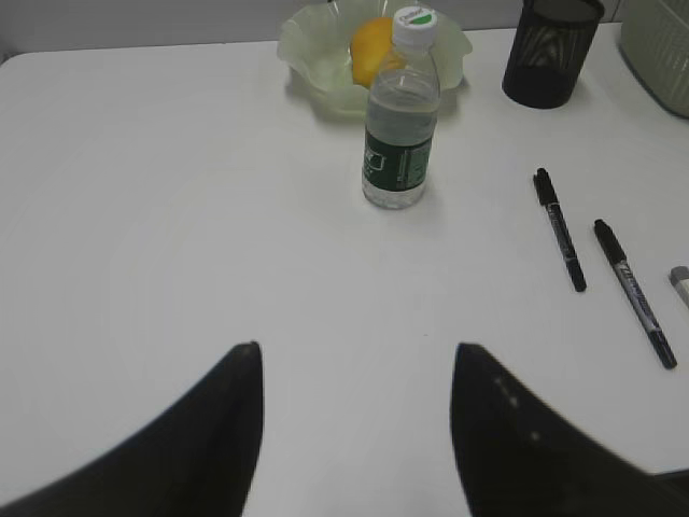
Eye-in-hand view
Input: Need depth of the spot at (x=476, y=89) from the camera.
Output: 24.6 inches
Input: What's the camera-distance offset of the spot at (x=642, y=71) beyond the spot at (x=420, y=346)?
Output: 9.3 inches
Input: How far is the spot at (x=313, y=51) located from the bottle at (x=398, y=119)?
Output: 10.3 inches
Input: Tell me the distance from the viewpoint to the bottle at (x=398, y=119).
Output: 16.4 inches
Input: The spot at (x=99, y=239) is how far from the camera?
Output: 18.2 inches
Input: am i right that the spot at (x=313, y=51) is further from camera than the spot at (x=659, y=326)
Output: Yep
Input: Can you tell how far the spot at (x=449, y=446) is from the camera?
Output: 13.9 inches
